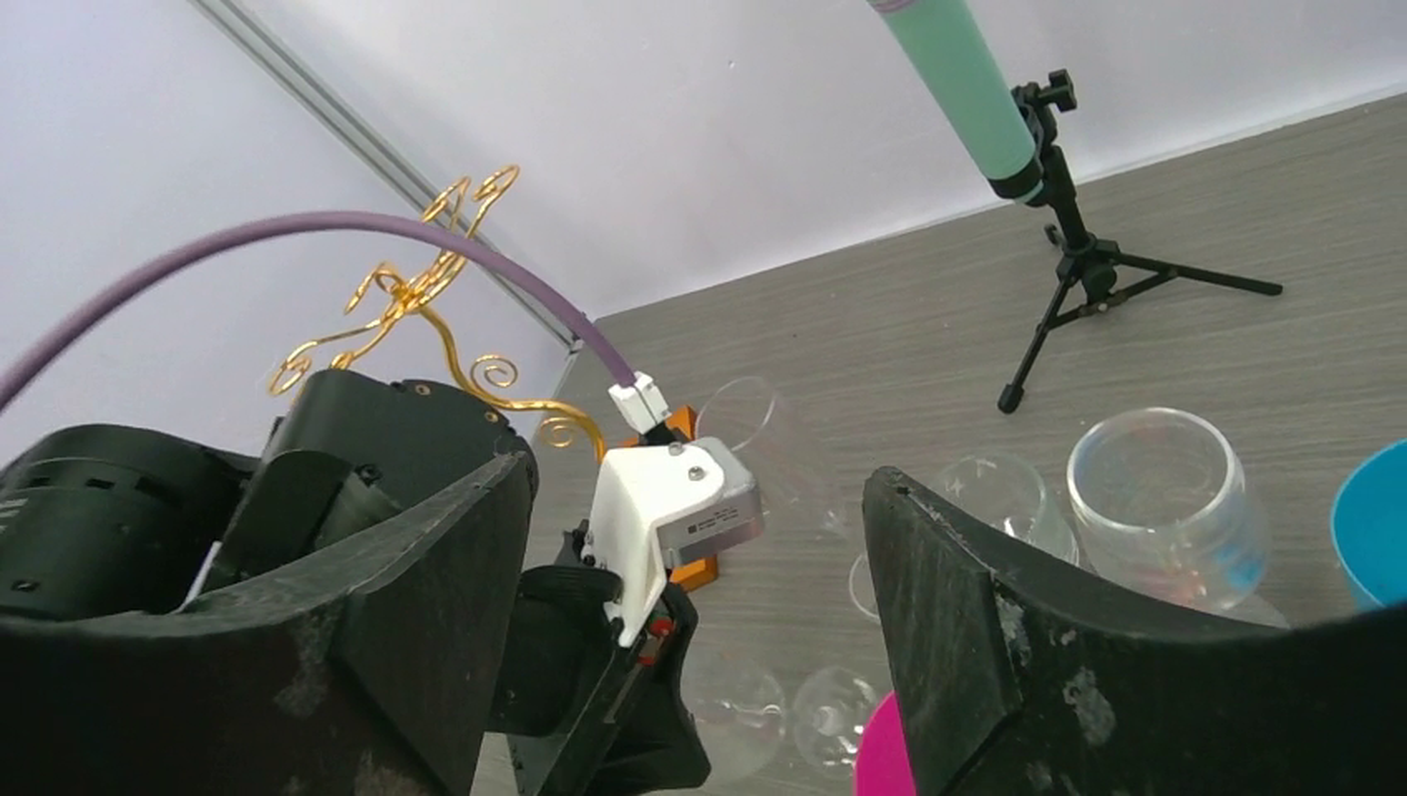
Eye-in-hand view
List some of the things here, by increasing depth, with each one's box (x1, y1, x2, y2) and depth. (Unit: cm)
1. clear glass cup: [1067, 408, 1269, 614], 30.0 cm
2. clear glass cup: [680, 647, 786, 784], 37.0 cm
3. clear glass cup: [932, 453, 1080, 565], 39.2 cm
4. clear glass cup: [791, 667, 883, 779], 48.7 cm
5. black tripod: [997, 70, 1283, 413], 50.1 cm

